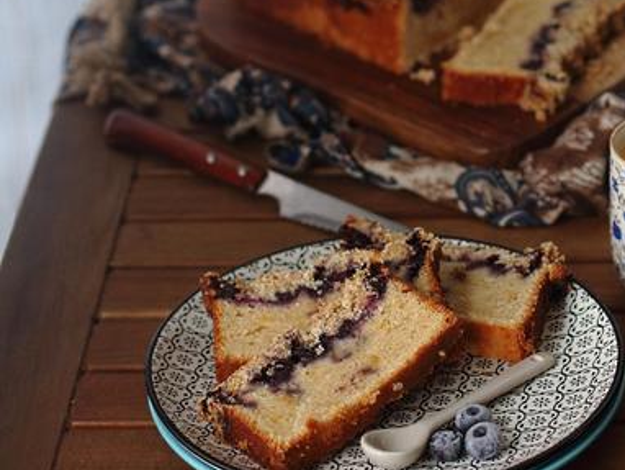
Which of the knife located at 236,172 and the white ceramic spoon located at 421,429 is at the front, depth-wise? white ceramic spoon
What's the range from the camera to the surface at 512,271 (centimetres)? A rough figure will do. 112
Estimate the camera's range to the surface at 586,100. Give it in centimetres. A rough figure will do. 133
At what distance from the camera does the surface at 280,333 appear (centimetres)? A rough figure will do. 109
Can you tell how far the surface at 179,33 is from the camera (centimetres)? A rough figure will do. 147
